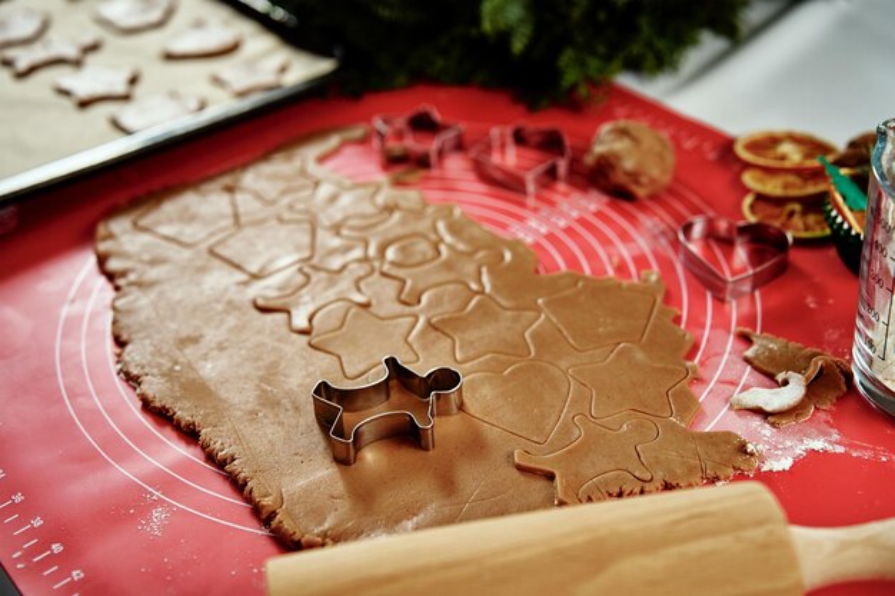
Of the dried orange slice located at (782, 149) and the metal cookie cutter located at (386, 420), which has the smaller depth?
That's the metal cookie cutter.
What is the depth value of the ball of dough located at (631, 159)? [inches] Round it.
Close to 31in.
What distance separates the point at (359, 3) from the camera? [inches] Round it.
Maybe 35in.
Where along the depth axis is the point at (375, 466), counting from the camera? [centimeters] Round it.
About 64cm.
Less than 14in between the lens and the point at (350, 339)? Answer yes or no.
No
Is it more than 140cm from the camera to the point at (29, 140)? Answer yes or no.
No
